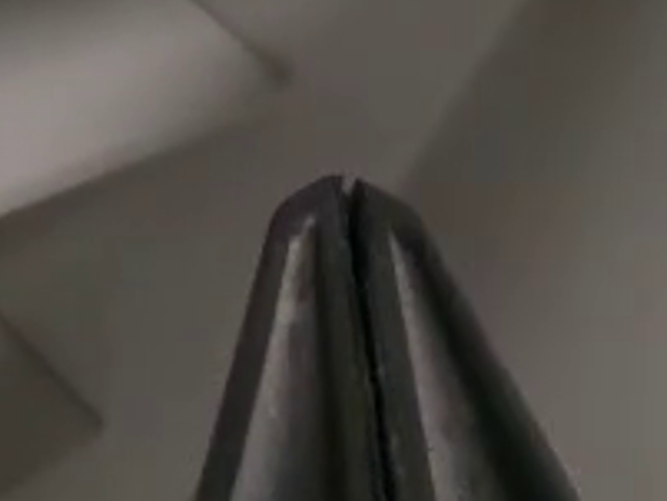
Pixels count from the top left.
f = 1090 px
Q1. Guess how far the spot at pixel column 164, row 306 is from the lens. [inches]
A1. 19.8 in.

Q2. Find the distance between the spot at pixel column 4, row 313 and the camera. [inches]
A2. 21.8 in.

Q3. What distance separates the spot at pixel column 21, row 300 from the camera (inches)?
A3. 21.4 in.

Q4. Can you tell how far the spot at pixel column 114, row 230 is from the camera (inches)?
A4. 19.8 in.

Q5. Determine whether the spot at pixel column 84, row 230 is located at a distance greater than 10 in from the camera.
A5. Yes.

